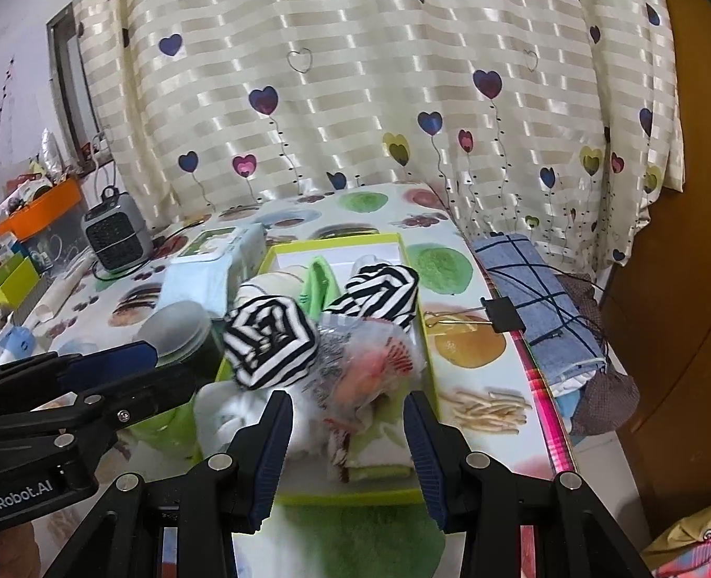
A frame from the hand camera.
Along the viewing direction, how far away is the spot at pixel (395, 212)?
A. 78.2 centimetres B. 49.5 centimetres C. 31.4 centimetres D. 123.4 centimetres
B.
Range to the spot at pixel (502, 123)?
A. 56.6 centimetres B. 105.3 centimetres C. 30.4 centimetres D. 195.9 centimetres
A.
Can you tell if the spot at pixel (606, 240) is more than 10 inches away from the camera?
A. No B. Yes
B.
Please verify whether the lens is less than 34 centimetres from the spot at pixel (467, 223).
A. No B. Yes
A.
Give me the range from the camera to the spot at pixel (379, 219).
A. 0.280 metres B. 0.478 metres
B.
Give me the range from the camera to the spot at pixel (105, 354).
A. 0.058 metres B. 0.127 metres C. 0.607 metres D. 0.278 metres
B.
